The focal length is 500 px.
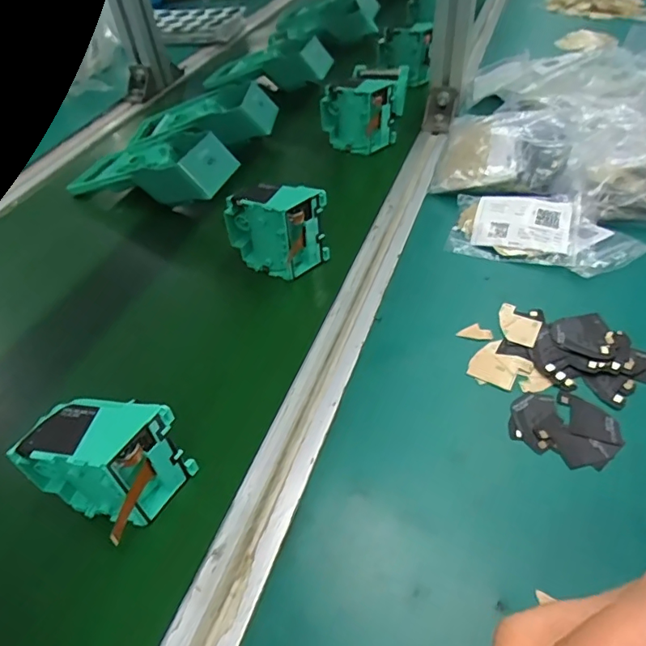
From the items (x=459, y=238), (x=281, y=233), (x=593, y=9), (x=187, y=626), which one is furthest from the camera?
(x=593, y=9)

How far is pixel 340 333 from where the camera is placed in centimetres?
38.5

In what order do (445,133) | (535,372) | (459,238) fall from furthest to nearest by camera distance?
1. (445,133)
2. (459,238)
3. (535,372)

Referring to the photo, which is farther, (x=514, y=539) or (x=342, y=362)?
(x=342, y=362)

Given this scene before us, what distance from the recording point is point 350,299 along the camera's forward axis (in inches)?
16.30

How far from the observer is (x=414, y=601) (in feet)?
0.84

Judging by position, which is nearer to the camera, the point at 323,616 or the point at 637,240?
the point at 323,616

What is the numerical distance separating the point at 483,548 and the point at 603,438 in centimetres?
10.8

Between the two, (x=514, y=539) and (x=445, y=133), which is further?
(x=445, y=133)

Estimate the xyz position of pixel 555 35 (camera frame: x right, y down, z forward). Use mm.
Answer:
(406, -503, 867)

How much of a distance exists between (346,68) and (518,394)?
2.404 feet

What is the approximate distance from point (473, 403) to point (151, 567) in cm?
22.7

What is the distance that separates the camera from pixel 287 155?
614 mm

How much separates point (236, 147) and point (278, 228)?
25.8 centimetres

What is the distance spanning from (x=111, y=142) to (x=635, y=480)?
0.85 m

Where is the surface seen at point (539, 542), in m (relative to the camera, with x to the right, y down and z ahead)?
(0.119, 0.121, 0.273)

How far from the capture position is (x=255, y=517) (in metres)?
0.29

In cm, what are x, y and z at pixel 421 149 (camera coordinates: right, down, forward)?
(11.7, -20.6, 58.9)

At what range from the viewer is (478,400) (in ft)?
1.11

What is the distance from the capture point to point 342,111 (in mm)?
567

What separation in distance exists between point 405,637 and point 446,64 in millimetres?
572

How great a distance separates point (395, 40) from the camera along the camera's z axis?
677mm

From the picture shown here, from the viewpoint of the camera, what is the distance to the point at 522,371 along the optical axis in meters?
0.35
